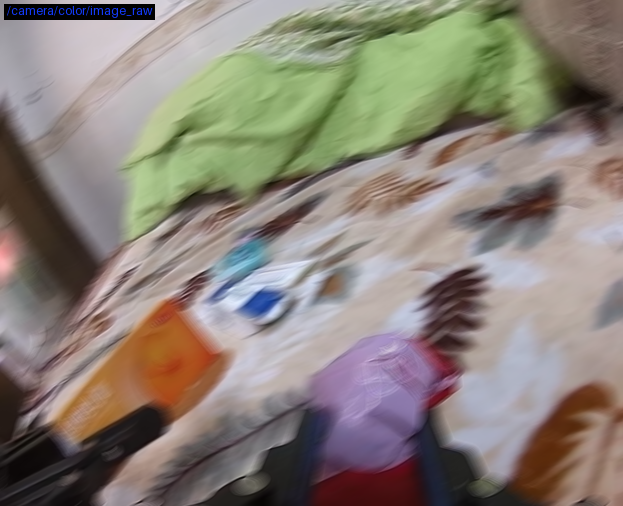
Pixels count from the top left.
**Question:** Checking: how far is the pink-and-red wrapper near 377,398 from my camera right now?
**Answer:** 0.095m, roughly.

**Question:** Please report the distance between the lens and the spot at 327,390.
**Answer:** Somewhere near 0.110m.

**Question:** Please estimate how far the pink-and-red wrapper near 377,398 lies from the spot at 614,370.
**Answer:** Around 0.180m.

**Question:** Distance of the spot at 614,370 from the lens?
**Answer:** The depth is 0.152m.

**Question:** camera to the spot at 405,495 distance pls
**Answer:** I'd say 0.091m.

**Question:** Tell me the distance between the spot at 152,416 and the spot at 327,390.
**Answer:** 0.098m or so.

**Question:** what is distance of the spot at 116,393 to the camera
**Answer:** 0.150m from the camera.

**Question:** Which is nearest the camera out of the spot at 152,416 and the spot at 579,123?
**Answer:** Closer: the spot at 152,416

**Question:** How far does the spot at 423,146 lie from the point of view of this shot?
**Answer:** Around 0.619m.

